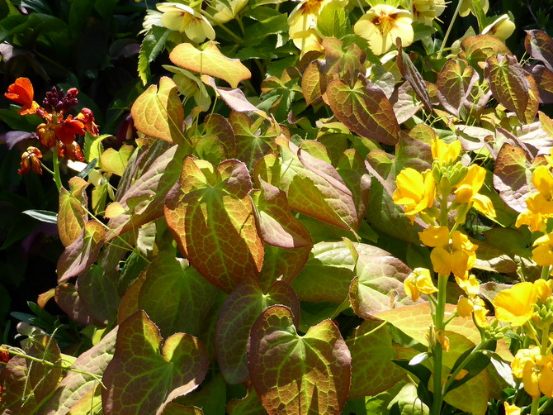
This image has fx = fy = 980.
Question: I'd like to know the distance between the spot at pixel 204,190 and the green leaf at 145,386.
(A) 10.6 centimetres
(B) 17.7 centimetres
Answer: (A)

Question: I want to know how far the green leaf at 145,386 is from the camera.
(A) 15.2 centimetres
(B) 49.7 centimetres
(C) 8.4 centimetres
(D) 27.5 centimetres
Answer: (B)

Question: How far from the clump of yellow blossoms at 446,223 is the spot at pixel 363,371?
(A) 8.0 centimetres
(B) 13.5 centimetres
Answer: (B)

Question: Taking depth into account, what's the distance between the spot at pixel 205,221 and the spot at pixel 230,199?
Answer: 1.8 centimetres

